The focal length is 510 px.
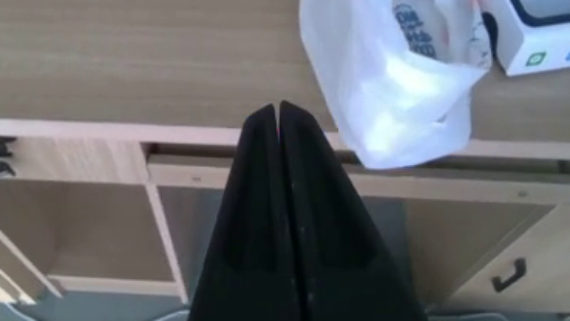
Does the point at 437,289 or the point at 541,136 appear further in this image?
the point at 437,289

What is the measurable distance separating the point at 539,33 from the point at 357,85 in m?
0.222

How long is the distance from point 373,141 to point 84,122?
0.264 meters

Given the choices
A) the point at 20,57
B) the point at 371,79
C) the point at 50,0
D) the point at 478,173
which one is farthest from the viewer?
the point at 478,173

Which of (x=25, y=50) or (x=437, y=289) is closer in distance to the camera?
(x=25, y=50)

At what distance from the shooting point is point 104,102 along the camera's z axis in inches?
19.04

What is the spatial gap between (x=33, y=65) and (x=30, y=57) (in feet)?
0.039

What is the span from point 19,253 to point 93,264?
17.2cm

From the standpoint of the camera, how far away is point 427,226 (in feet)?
3.556

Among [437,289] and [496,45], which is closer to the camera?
[496,45]

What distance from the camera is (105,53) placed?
1.706 ft

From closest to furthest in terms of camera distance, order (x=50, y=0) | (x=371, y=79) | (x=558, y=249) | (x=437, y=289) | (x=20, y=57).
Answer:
(x=371, y=79) < (x=20, y=57) < (x=50, y=0) < (x=558, y=249) < (x=437, y=289)

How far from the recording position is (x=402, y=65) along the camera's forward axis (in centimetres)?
38.1

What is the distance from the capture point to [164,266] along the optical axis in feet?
3.358

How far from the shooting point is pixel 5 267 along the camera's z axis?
884 millimetres

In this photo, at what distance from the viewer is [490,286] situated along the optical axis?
36.15 inches

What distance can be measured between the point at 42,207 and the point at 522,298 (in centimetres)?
90.0

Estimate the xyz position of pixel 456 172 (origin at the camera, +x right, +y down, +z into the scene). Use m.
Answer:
(0.191, 0.013, 0.609)

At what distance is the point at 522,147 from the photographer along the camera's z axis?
0.519 metres

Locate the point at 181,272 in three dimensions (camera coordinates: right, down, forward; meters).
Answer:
(-0.193, 0.206, 0.936)

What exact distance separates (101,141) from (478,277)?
0.650 metres

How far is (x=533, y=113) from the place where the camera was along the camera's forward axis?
53.4cm

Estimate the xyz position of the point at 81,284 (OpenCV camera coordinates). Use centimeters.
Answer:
(-43.1, 26.3, 104.9)
